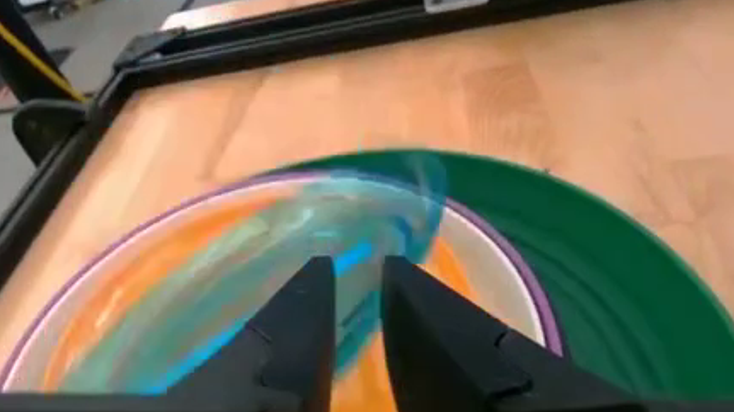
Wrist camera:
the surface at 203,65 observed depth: 48.6 centimetres
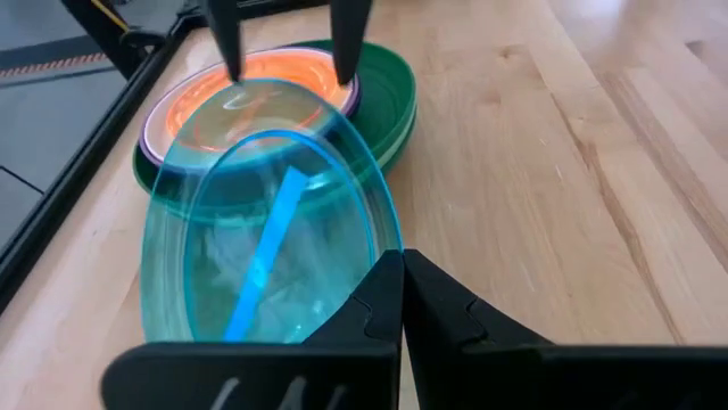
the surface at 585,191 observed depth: 27.2 centimetres
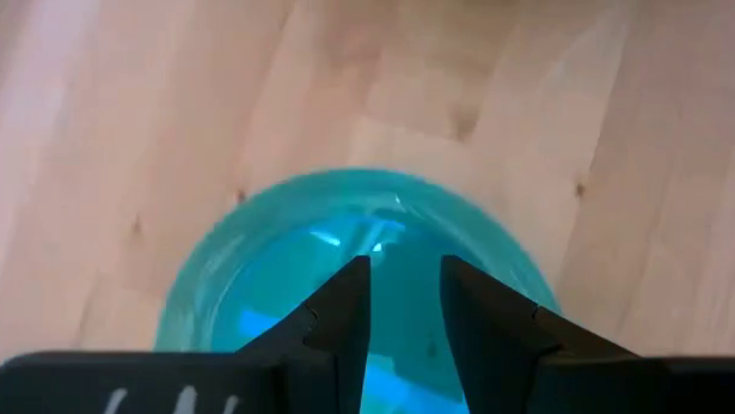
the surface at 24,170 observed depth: 17.8 centimetres
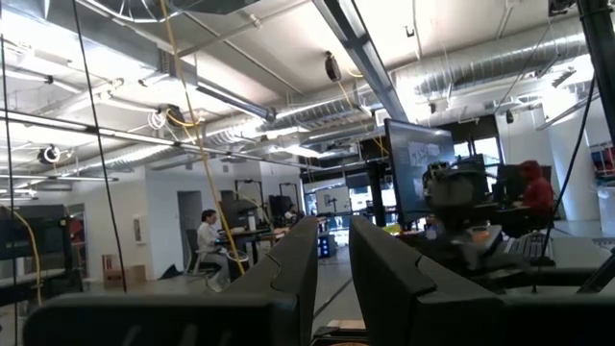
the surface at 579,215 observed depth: 507.7 centimetres
